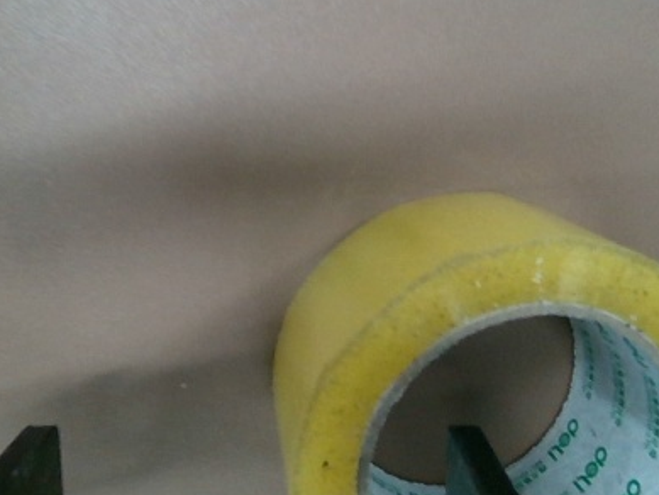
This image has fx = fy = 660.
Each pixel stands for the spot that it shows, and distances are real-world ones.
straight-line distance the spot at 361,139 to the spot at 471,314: 6 cm.
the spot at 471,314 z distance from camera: 13 cm.
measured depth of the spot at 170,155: 16 cm.
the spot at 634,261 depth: 14 cm.
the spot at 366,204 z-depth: 17 cm.
